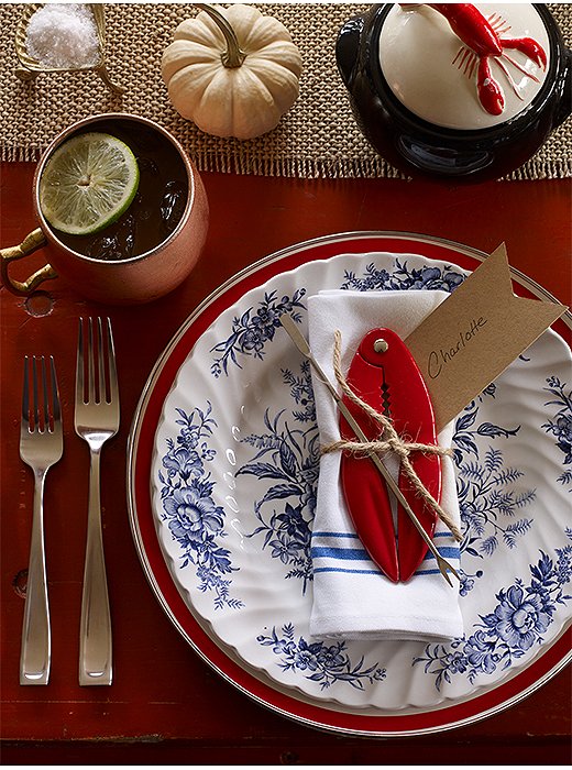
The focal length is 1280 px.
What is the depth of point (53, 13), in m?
0.797
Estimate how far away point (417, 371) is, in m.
0.716
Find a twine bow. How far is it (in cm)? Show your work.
Location: (388, 442)
Endpoints: (333, 343), (461, 537)
Span in the image = sqrt((461 - 333)**2 + (537 - 343)**2) = 232 px
Physical span ~ 12.6 cm
Depth = focal length * physical span / span in the image = 1280 * 12.6 / 232 = 69.5 cm
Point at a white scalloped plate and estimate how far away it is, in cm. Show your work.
Location: (259, 550)
Endpoints: (184, 330), (523, 669)
Span in the image = sqrt((523 - 184)**2 + (669 - 330)**2) = 479 px
Physical span ~ 27.1 cm
Depth = focal length * physical span / span in the image = 1280 * 27.1 / 479 = 72.4 cm
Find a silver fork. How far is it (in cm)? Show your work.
Location: (95, 437)
Endpoints: (95, 681), (98, 318)
Span in the image = sqrt((98 - 95)**2 + (681 - 318)**2) = 363 px
Physical span ~ 21.2 cm
Depth = focal length * physical span / span in the image = 1280 * 21.2 / 363 = 74.8 cm
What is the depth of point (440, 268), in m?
0.737
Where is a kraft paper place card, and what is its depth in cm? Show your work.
Location: (476, 334)
Endpoints: (430, 394), (512, 282)
Span in the image = sqrt((512 - 430)**2 + (394 - 282)**2) = 139 px
Physical span ~ 7.7 cm
Depth = focal length * physical span / span in the image = 1280 * 7.7 / 139 = 70.9 cm
